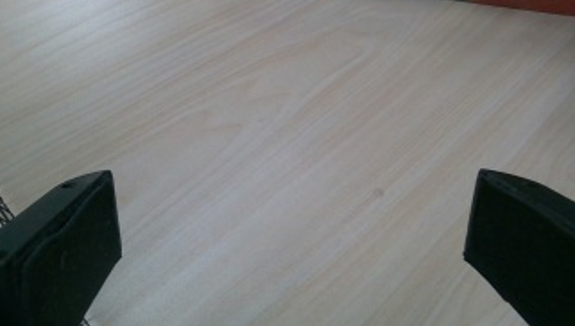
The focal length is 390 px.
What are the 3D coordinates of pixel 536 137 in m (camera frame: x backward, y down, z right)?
(-0.281, -0.018, 0.170)

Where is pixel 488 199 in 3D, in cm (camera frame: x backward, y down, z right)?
(-9.0, 0.8, 4.4)

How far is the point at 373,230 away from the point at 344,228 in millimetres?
17

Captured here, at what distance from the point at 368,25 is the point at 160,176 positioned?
0.195 m

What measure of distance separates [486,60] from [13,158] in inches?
13.02

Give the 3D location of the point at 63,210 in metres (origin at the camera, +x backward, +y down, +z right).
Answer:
(-0.070, 0.009, -0.042)

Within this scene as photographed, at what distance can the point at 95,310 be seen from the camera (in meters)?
0.180

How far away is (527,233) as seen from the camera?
0.080 meters

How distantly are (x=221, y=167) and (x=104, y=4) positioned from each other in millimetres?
151

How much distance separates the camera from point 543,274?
77 mm

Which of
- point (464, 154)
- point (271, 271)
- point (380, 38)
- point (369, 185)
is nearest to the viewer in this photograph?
point (271, 271)

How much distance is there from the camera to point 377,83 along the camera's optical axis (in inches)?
10.93

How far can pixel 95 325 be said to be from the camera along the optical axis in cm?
17.7

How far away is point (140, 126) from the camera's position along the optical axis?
0.749 feet

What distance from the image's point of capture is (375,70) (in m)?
0.283

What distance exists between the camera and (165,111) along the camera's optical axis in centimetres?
23.6

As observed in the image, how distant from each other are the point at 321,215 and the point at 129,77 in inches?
5.84

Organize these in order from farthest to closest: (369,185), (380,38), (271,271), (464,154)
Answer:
(380,38) → (464,154) → (369,185) → (271,271)

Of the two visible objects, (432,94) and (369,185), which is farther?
(432,94)

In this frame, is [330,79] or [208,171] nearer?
[208,171]

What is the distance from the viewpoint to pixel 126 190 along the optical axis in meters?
0.209

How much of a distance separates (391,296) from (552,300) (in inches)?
5.64
